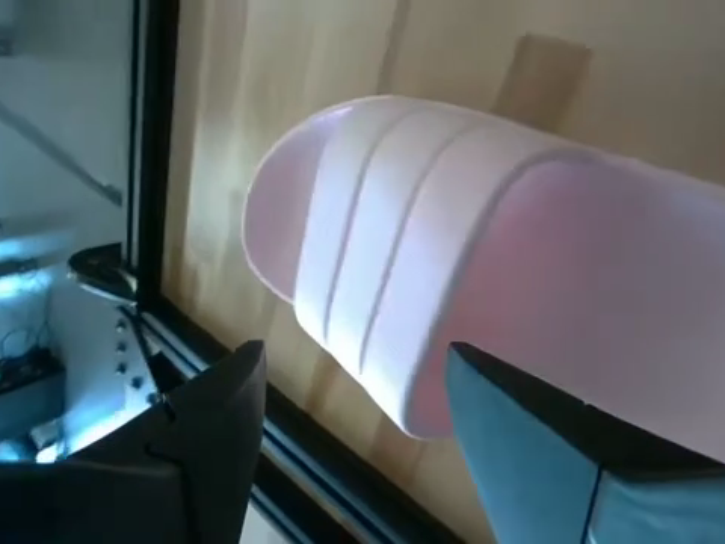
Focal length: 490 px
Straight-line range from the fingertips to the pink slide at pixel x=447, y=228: 0.042 m.
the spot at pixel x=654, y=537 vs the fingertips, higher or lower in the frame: Lower.
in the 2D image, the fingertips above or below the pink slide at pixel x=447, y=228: Below.
